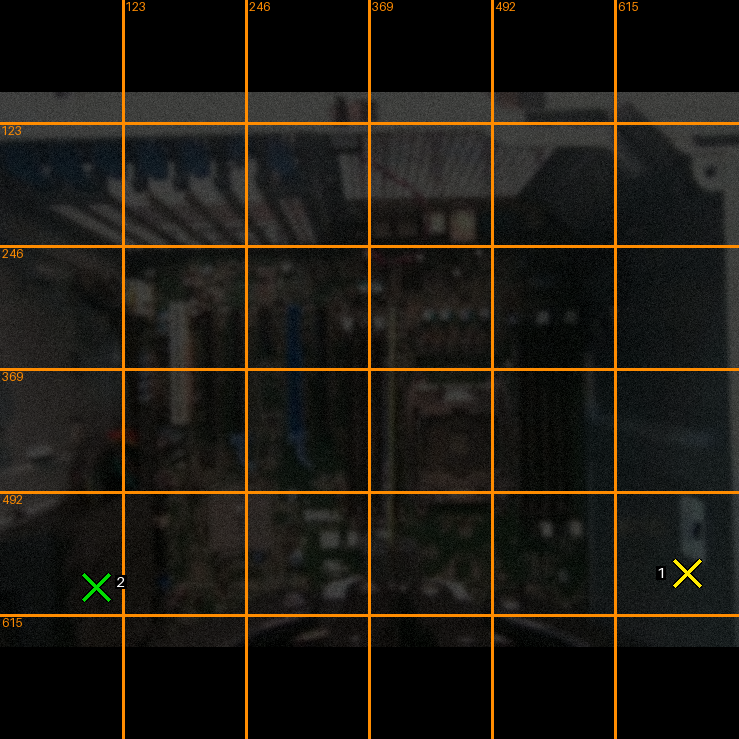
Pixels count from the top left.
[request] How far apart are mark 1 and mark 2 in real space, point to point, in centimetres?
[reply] about 30.6 centimeters
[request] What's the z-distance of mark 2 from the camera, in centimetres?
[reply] about 24.3 centimeters
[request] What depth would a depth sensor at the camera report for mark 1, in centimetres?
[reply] about 22.1 centimeters
